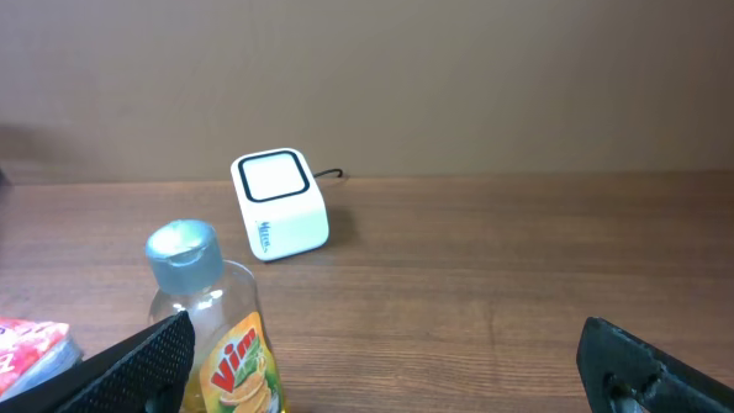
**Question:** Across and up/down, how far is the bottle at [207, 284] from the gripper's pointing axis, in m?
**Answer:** 0.085 m to the left, 0.049 m down

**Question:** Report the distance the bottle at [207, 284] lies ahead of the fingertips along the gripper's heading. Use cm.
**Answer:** approx. 8.2 cm

